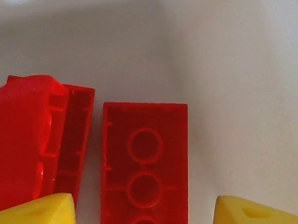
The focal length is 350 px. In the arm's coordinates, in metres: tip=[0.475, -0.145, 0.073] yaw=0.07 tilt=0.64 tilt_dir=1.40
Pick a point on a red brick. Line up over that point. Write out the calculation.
Red brick: at (143, 188)
Spot straight below the gripper: (130, 196)
Gap right in the image ≈ 0.005 m
Gap up in the image ≈ 0.003 m
Image right, in the arm's axes = (cos(yaw), sin(yaw)) = (cos(0.07), sin(0.07)) = (0.998, 0.070)
Image up, in the arm's axes = (-sin(yaw), cos(yaw)) = (-0.070, 0.998)
Move = gap right * image right + gap up * image up = 0.005 * (0.998, 0.070) + 0.003 * (-0.070, 0.998) = (0.005, 0.003) m
Goal = tip + move = (0.475, -0.145) + (0.005, 0.003) = (0.480, -0.142) m
Distance to move = sqrt(0.005^2 + 0.003^2) = 0.006 m
Lined up before moving (within 0.02 m)? 0.006 < 0.02, so yes
